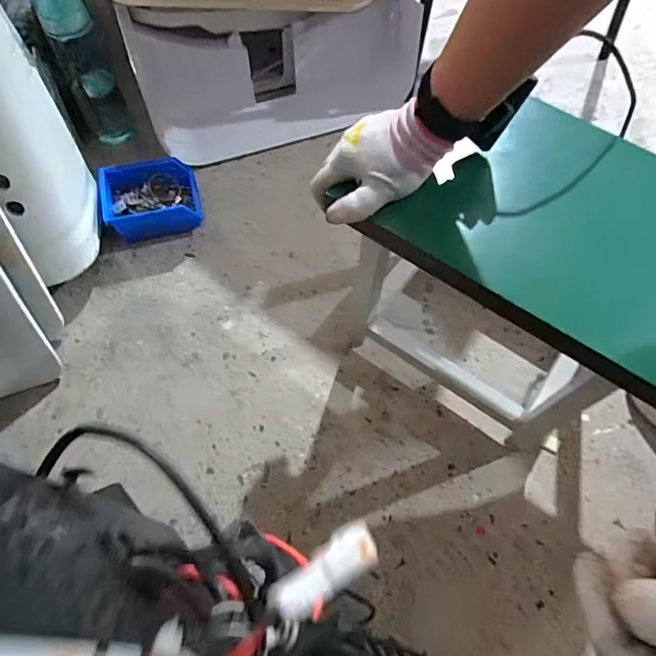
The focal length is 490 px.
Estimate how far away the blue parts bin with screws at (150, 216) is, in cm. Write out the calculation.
Opposite edges: (100, 208), (199, 191)
Actual size ≈ 15.9 cm
Size in the image = √((199 − 100)² + (208 − 191)²) = 100 px
Depth = focal length × actual size ÷ size in the image = 490 × 15.9 ÷ 100 = 77.9 cm
